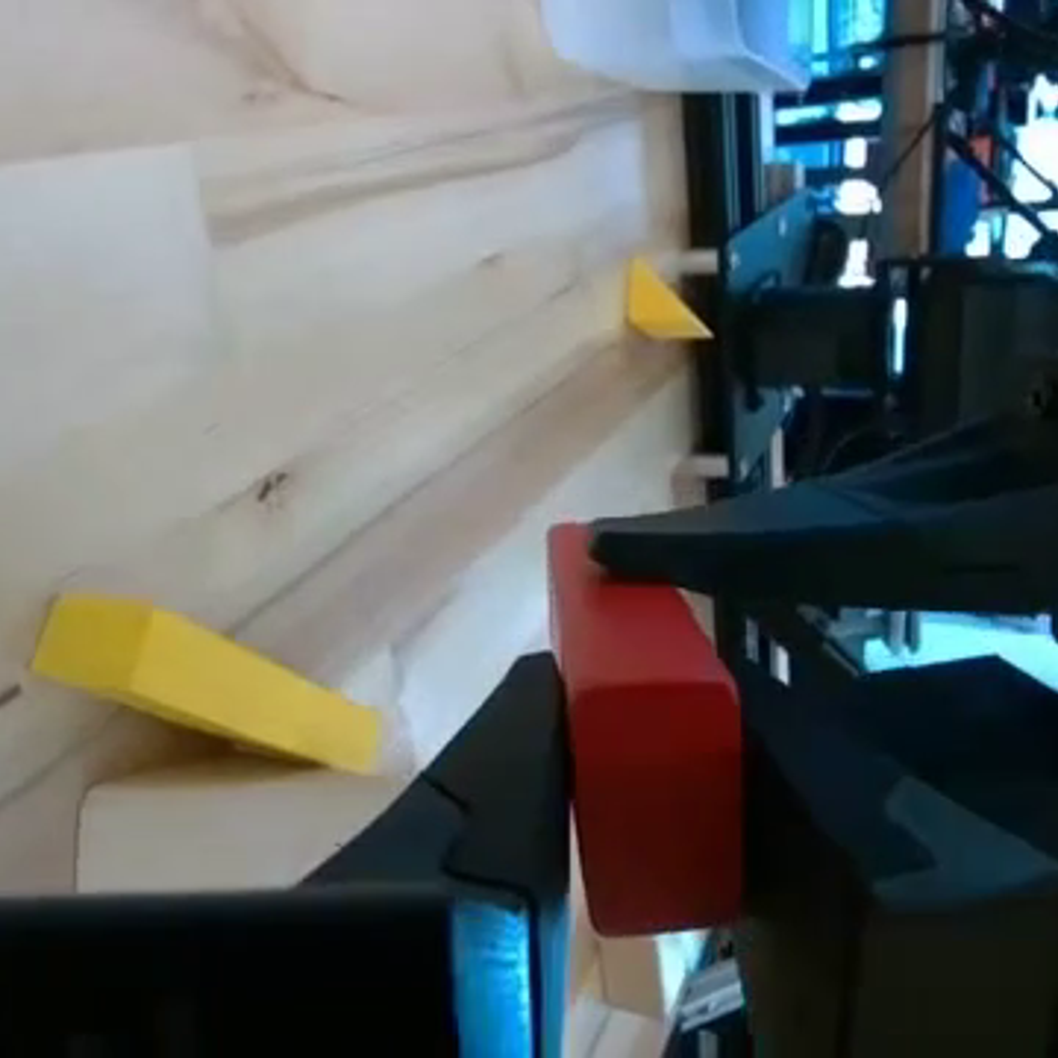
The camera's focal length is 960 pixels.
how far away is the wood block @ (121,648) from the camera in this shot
~0.157 m
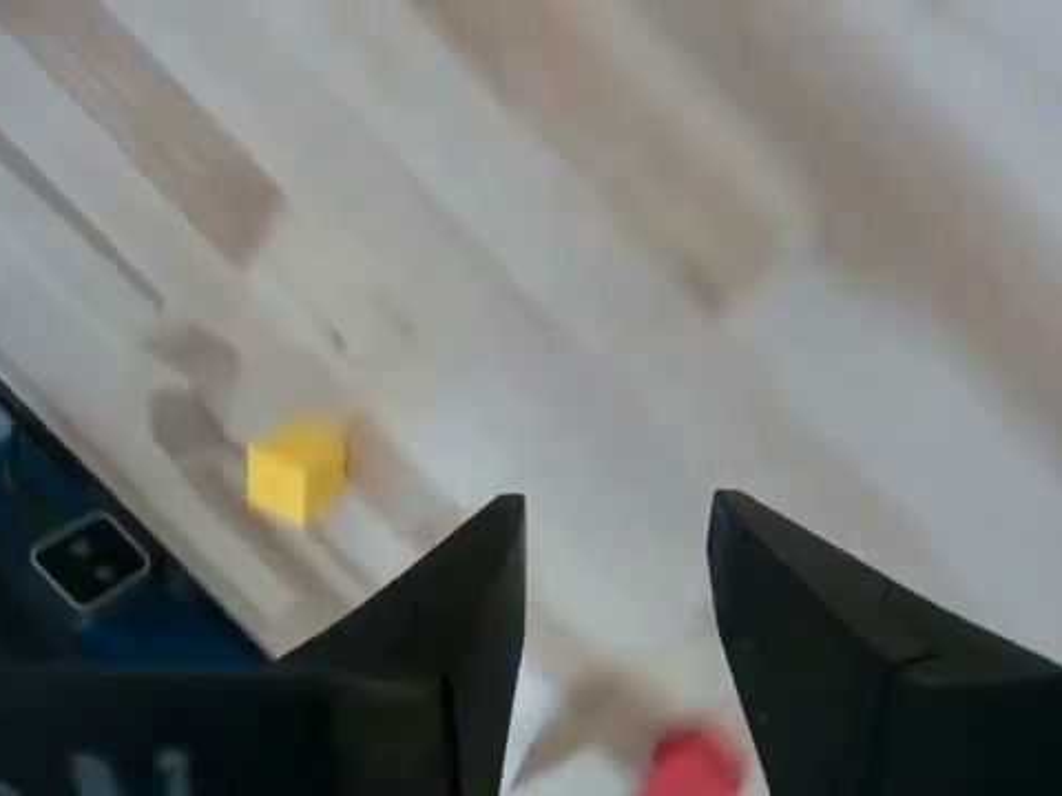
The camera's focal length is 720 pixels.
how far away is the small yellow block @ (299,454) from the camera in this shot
~0.303 m
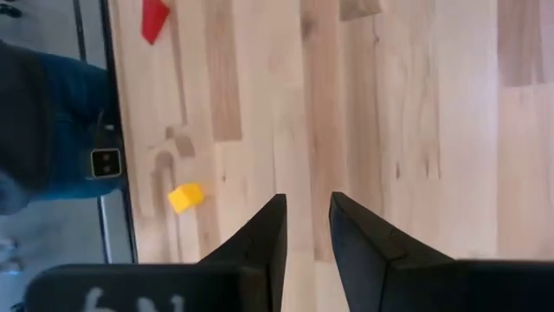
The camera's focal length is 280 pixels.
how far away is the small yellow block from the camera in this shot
~0.370 m
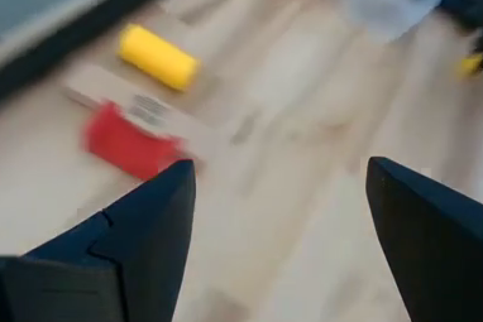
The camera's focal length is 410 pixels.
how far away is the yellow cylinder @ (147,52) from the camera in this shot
~0.327 m
